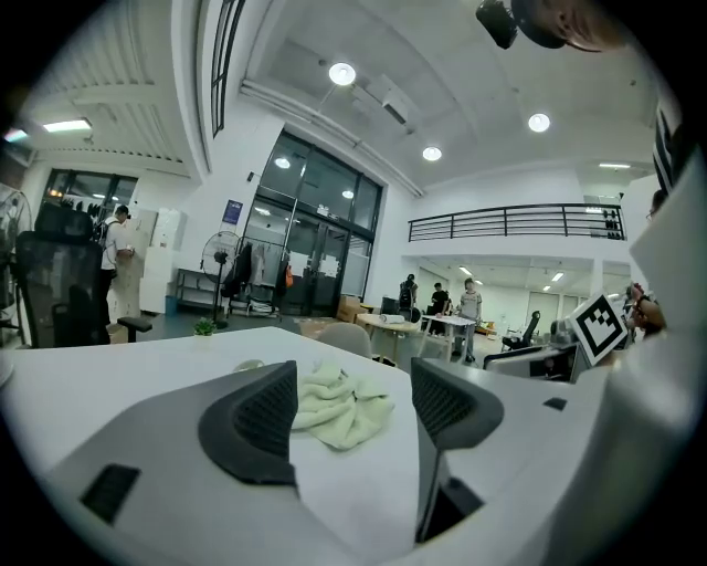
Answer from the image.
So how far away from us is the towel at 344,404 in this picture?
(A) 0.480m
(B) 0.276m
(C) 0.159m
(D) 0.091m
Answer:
B
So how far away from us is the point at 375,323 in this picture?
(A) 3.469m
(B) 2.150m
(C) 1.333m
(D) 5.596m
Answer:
C
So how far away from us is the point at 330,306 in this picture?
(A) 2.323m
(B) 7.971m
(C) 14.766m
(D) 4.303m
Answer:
D
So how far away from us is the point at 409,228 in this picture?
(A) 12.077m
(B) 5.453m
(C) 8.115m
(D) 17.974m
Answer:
B
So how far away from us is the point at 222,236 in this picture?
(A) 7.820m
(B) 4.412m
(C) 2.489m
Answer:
C
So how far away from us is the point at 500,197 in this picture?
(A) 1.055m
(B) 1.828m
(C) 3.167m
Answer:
C
